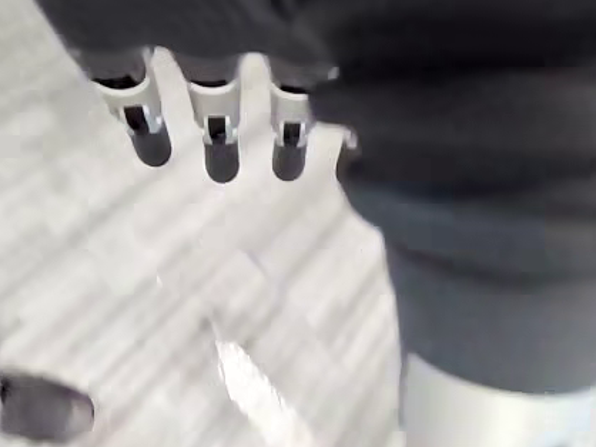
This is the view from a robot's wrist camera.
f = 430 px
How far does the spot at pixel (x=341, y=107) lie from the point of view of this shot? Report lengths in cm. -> 6.5 cm
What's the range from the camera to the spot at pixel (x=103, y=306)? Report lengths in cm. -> 52.5 cm
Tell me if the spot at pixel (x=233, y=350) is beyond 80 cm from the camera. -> no
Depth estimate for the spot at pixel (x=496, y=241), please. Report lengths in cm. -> 6.5 cm
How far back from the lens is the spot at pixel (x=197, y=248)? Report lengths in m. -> 0.608 m
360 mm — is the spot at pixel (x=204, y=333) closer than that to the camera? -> no
